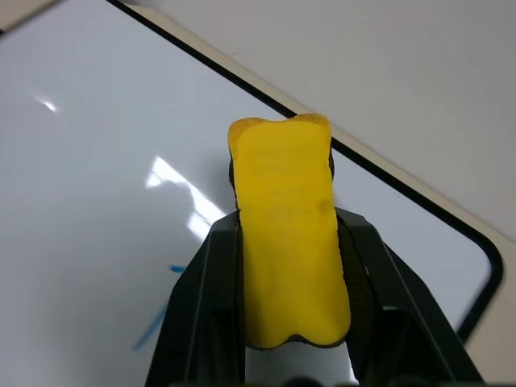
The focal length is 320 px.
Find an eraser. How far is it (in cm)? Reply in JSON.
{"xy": [289, 243], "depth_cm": 8.2}
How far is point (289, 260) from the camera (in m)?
0.080
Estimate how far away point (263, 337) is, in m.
0.076
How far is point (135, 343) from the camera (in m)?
0.118
